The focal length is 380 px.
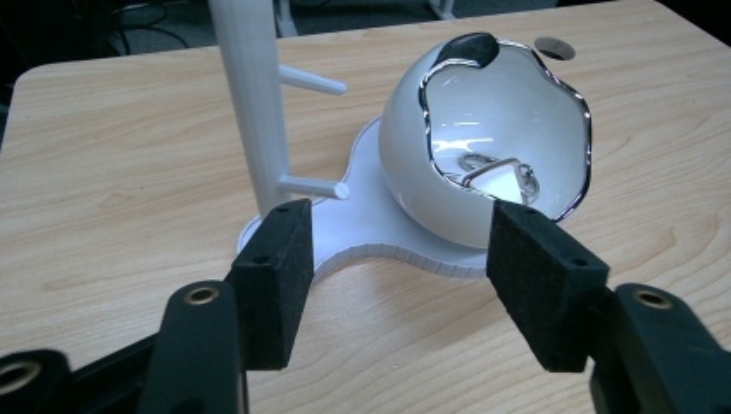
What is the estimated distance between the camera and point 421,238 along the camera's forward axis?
0.837 feet

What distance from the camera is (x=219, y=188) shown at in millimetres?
280

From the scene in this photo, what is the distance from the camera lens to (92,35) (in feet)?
4.105

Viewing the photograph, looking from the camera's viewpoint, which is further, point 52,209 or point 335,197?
point 52,209

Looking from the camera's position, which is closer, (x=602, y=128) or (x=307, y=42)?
(x=602, y=128)

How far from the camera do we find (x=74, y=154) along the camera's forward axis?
285 millimetres

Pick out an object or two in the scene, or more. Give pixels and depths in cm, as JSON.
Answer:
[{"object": "white egg-shaped bowl", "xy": [481, 147], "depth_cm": 27.9}, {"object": "white stand", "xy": [380, 228], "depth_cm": 25.6}, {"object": "upright white post", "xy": [252, 95], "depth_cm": 14.0}]

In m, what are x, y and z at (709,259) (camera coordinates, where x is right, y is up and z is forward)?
(0.263, -0.040, 0.285)

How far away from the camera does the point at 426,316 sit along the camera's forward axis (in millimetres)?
238

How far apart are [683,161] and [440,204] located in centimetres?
30.2

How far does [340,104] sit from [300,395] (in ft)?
0.807

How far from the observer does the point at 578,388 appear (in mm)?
221

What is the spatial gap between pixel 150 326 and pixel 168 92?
0.216 meters

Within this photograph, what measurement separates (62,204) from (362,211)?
0.210m

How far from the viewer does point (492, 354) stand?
0.228m

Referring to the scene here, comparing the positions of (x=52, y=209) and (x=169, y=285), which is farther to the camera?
(x=52, y=209)

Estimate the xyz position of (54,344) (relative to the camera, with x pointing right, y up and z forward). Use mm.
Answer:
(-174, -76, 208)

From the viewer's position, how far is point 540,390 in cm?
21.9
